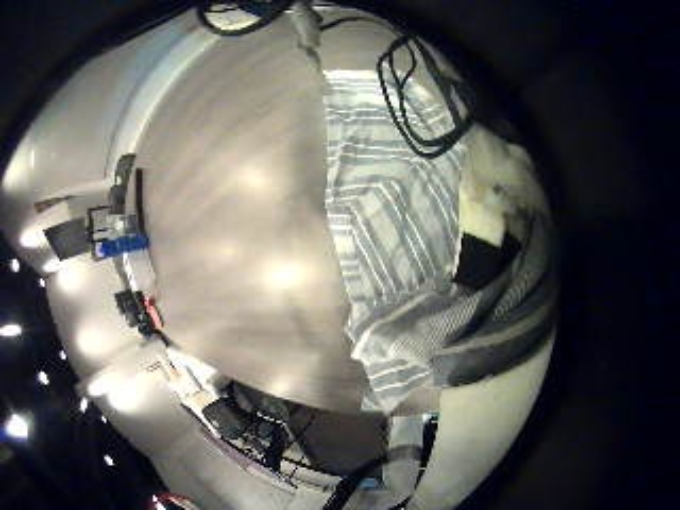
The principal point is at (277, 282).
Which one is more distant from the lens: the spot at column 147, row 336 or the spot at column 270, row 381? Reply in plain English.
Of the spot at column 147, row 336 and the spot at column 270, row 381, the one farther from the camera is the spot at column 147, row 336.

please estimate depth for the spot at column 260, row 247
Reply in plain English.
The spot at column 260, row 247 sits 270 millimetres from the camera.

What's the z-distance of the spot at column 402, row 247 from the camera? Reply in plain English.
The distance between the lens and the spot at column 402, row 247 is 142 millimetres.

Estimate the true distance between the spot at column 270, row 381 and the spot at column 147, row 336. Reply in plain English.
A straight line from the spot at column 270, row 381 to the spot at column 147, row 336 would be 4815 millimetres long.

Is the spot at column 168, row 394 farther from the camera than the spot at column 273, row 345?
Yep.

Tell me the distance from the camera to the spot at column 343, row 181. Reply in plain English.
Measured from the camera, the spot at column 343, row 181 is 158 millimetres away.

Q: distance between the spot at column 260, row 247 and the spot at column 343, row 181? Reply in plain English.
A straight line from the spot at column 260, row 247 to the spot at column 343, row 181 would be 165 millimetres long.

